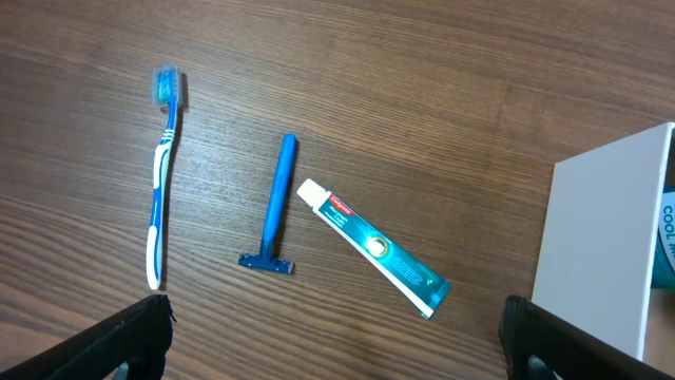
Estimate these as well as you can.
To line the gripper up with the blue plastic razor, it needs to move 5.7 centimetres left.
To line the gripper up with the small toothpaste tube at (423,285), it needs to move 6.8 centimetres right.
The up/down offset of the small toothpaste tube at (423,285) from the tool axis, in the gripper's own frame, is 11.3 centimetres down.
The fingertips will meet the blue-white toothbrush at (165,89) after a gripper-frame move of 14.8 centimetres left, 2.2 centimetres up and 22.9 centimetres forward.
